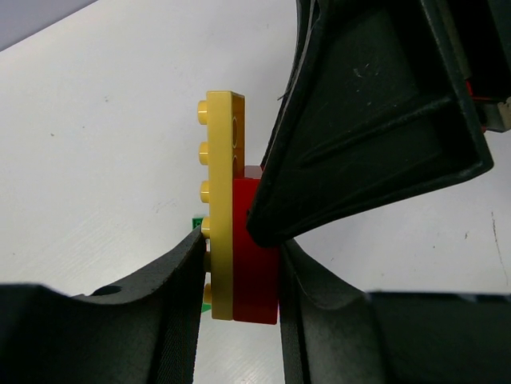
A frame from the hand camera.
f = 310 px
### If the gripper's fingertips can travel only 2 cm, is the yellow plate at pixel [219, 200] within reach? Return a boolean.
false

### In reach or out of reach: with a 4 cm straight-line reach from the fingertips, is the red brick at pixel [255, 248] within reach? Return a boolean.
true

